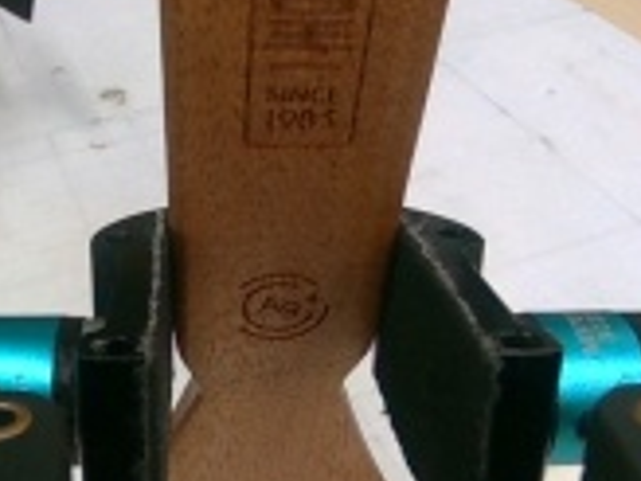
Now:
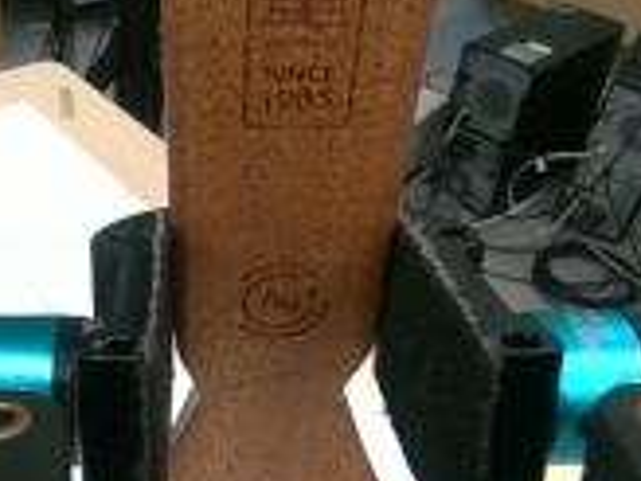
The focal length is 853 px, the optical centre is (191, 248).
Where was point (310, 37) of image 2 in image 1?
moved
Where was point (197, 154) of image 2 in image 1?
moved
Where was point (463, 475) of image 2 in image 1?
on the gripper
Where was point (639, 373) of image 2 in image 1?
on the gripper
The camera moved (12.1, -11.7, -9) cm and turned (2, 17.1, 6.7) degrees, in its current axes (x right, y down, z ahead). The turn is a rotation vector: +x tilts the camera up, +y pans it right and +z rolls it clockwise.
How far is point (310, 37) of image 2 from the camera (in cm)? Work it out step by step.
In image 1: it moved, so can't triangulate
Depth ≈ 8.3 cm
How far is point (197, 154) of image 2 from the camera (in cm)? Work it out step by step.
In image 1: it moved, so can't triangulate
Depth ≈ 9.0 cm
